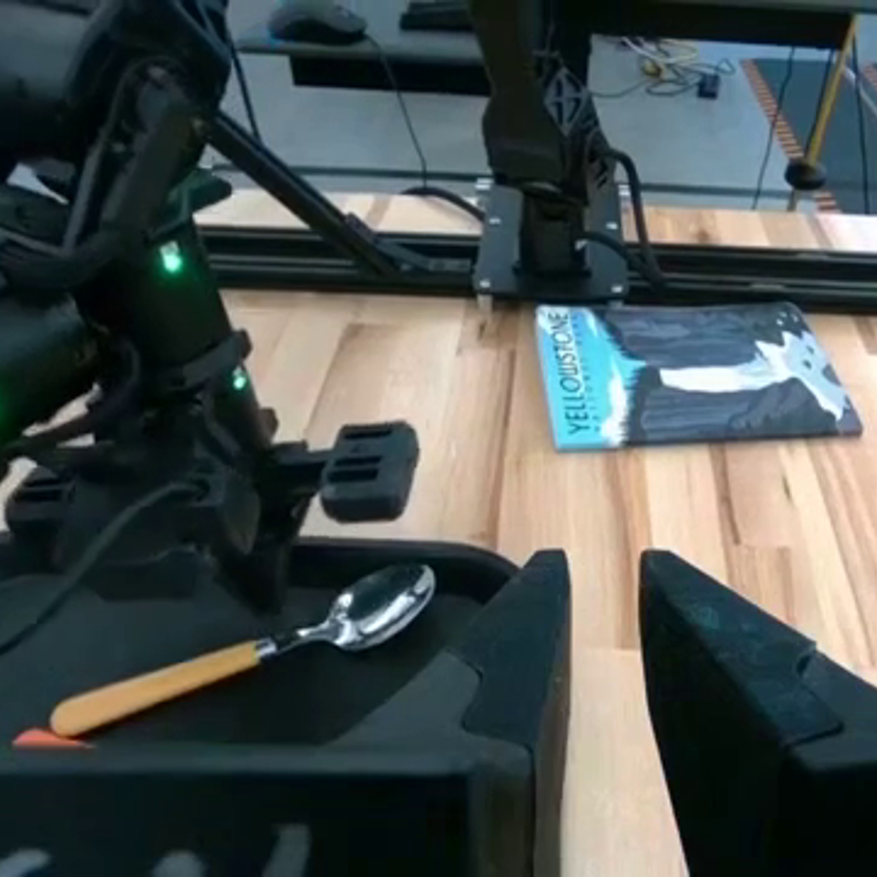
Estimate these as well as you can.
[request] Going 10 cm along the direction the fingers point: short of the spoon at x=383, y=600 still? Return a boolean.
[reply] True
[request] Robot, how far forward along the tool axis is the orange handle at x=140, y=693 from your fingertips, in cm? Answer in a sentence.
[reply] Looking down the gripper's axis, the fingertips are behind the orange handle at x=140, y=693 by 23 cm.
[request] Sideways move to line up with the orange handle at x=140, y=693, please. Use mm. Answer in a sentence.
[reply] In the left-right direction, the orange handle at x=140, y=693 is displaced from the claw by 207 mm left.
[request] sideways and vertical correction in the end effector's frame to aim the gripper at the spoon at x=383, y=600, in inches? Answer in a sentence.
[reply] Aligning the claw with the spoon at x=383, y=600 in the gripper's own frame takes 4 in left and 7 in down.
